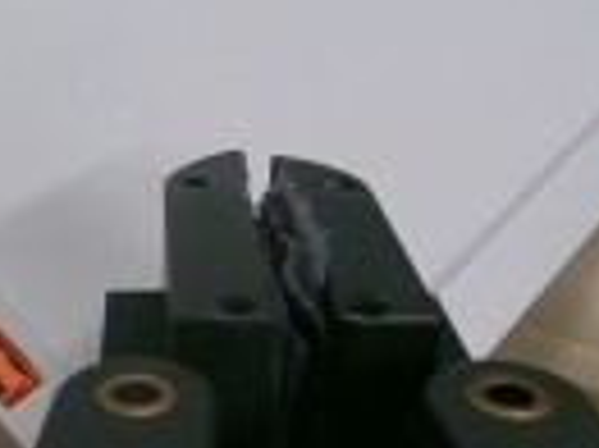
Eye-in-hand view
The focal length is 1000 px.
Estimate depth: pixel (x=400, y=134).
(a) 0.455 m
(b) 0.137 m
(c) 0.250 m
b
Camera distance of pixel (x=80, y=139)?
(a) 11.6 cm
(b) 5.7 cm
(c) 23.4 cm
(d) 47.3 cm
a
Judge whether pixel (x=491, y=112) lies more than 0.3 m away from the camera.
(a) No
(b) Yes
a
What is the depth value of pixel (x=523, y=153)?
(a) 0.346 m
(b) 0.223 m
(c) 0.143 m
c
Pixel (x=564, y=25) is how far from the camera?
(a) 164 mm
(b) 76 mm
a
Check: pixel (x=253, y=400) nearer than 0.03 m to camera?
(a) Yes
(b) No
b
